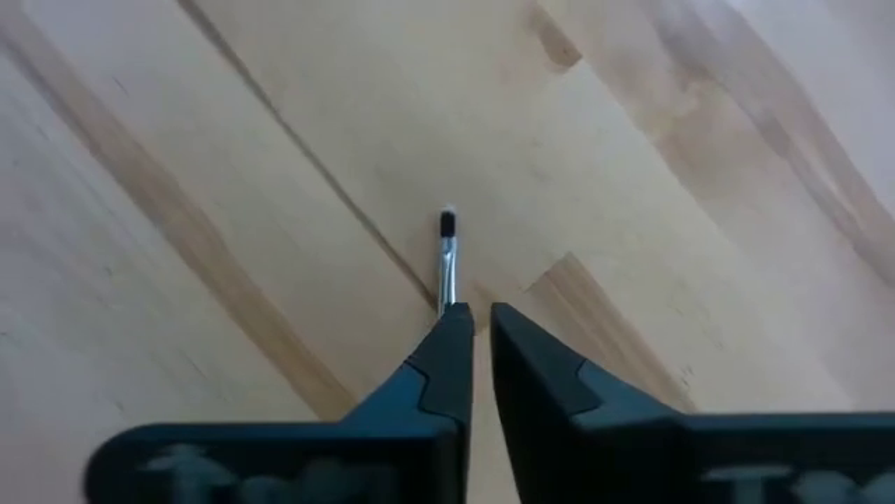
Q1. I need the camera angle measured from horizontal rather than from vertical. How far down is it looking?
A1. About 81°

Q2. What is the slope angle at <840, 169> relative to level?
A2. About 0°

